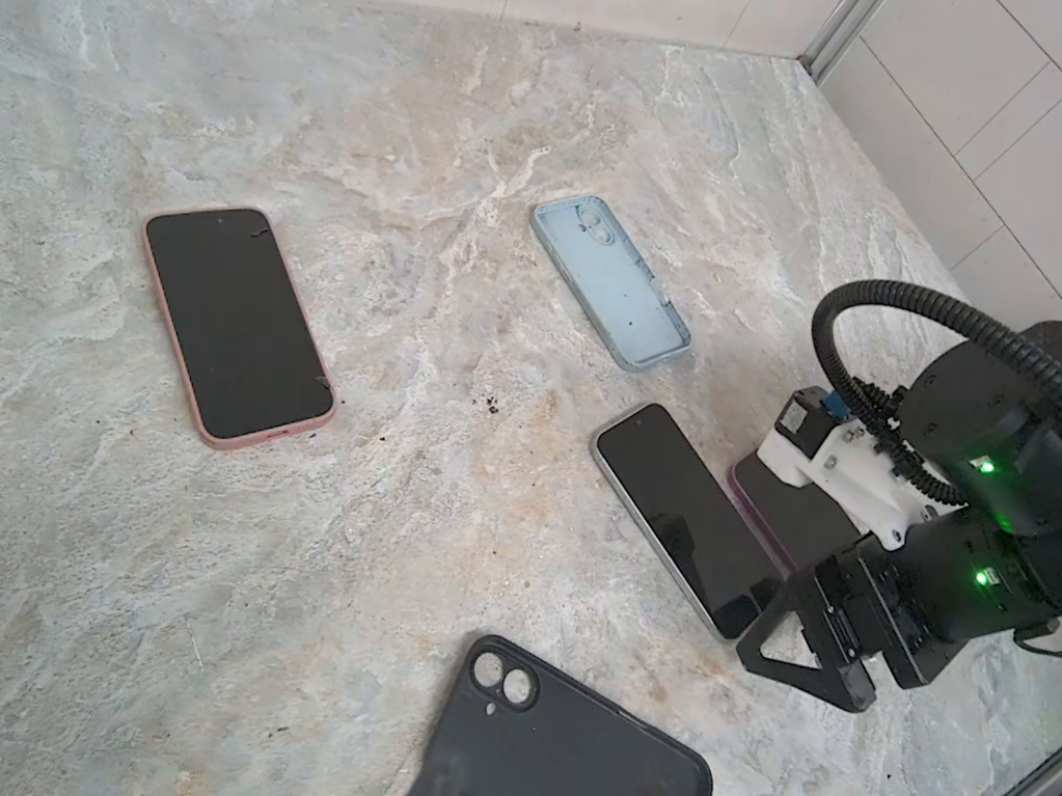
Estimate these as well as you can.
Question: Keeping the light blue case at (591, 250) where it is, which way must the pink-edged phone be moved to reach it, right or left?
Answer: right

Question: If the pink-edged phone were slid to the light blue case at (591, 250), which way would it move in the image, down or up?
Answer: up

